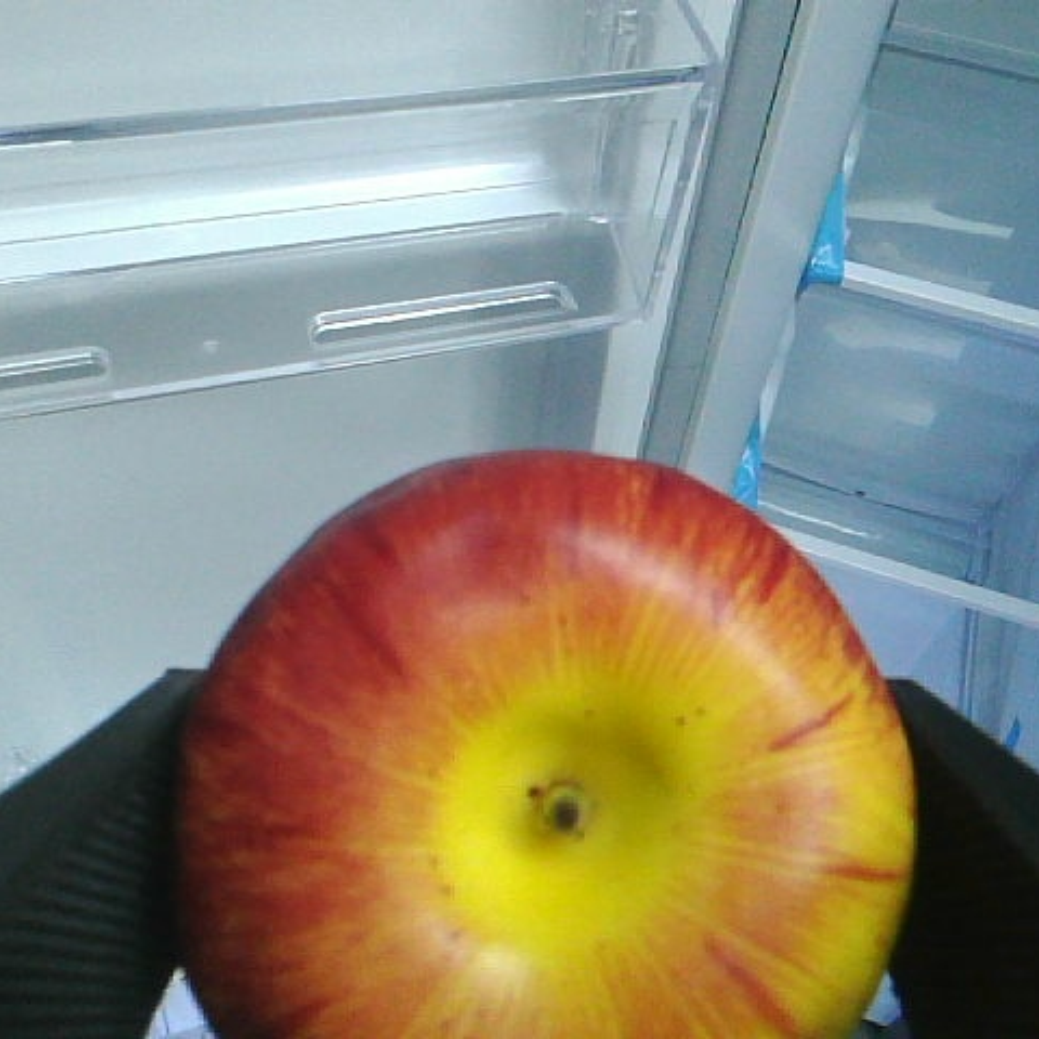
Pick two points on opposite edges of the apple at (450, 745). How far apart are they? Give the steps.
True size: about 6.5 cm
Edges: (187, 745), (905, 745)
Size in pixels = 905 - 187 = 718 px
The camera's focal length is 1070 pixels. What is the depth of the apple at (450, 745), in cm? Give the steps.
Distance = focal length * true size / size in pixels = 1070 * 6.5 / 718 = 9.7 cm
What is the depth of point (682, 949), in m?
0.09
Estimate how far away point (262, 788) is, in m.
0.09
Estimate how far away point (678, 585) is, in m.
0.10
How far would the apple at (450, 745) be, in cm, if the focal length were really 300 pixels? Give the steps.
Distance = focal length * true size / size in pixels = 300 * 6.5 / 718 = 2.7 cm
